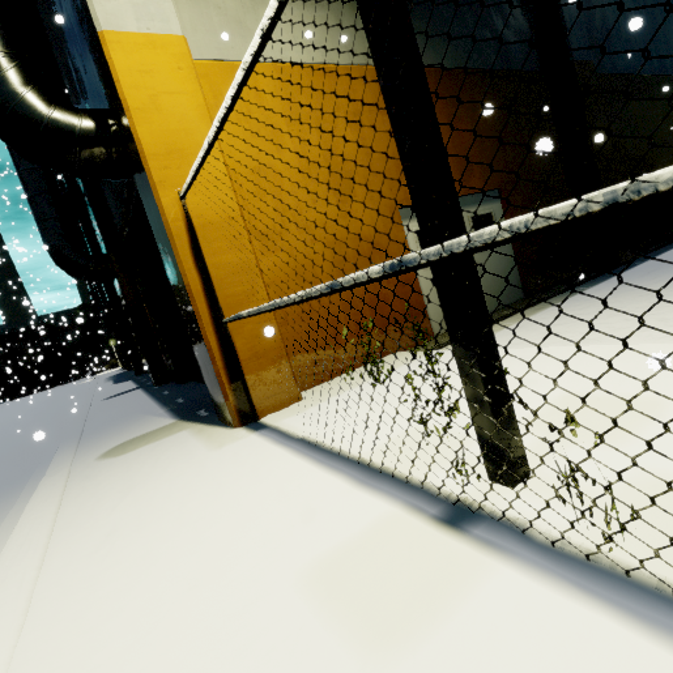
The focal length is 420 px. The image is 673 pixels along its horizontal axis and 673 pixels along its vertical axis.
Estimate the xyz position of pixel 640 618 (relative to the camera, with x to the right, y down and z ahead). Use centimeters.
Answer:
(103, 95, 135)

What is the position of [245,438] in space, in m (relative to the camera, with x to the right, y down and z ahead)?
(-1.04, 1.17, 4.95)

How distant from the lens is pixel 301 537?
251 cm

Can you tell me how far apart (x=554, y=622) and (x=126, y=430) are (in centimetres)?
794

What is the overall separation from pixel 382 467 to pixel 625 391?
74.6 inches

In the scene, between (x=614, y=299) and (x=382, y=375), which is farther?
(x=614, y=299)

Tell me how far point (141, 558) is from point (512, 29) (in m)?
11.9

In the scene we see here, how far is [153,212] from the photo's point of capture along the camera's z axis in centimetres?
554

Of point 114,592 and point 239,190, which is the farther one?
point 239,190

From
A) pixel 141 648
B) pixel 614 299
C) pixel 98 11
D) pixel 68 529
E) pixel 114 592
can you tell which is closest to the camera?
pixel 141 648

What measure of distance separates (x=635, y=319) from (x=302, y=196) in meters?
5.06

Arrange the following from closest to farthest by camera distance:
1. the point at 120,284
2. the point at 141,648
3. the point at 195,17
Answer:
the point at 141,648 → the point at 195,17 → the point at 120,284

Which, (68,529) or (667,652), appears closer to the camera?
(667,652)

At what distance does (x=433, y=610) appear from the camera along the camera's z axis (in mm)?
1691

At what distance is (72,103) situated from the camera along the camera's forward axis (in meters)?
13.5

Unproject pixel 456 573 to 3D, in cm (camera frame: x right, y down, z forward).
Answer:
(54, 104, 184)

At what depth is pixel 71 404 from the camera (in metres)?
21.0

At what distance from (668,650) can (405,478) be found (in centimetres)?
165

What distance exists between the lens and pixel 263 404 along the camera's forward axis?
566cm

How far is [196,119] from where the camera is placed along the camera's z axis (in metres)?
5.41

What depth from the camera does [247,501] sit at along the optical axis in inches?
129

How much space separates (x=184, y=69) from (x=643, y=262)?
10.5 m

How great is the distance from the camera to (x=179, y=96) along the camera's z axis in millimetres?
5325
